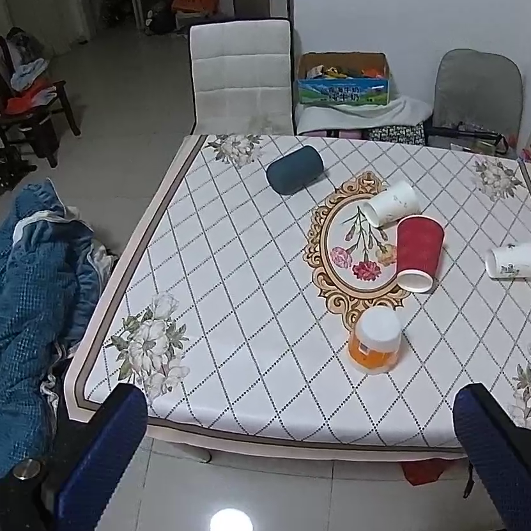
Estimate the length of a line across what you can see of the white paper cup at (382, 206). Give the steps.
Actual size: about 10.6 cm
Endpoints: (363, 214), (415, 194)
Size in pixels = sqrt((415 - 363)^2 + (214 - 194)^2) = 56 px
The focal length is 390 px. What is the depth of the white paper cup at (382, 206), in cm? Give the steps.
Distance from the camera = focal length * actual size / size in pixels = 390 * 10.6 / 56 = 73.8 cm
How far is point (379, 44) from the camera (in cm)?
134.9
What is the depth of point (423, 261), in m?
0.612
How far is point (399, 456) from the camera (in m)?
0.537
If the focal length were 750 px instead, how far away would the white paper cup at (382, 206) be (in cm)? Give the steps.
Distance from the camera = focal length * actual size / size in pixels = 750 * 10.6 / 56 = 142.0 cm
